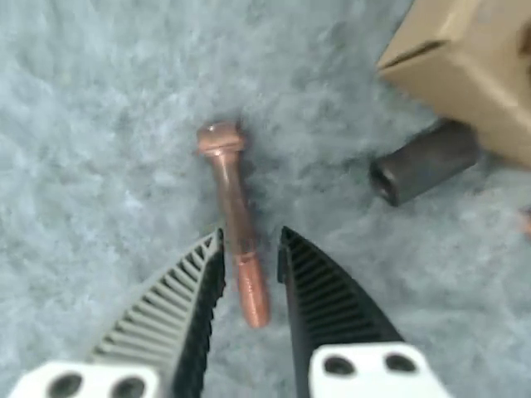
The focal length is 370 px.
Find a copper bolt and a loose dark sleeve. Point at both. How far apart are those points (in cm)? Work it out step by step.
Copper bolt: at (235, 217), depth ~ 12.2 cm
Loose dark sleeve: at (423, 162), depth ~ 12.0 cm
Gap across the image ~ 6.3 cm
Depth gap = 12.2 - 12.0 = 0.2 cm
Straight-line distance = sqrt(gap across the image**2 + depth gap**2) = sqrt(6.3**2 + 0.2**2) = 6.3 cm
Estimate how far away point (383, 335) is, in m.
0.085
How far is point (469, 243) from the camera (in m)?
0.136
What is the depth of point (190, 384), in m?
0.084
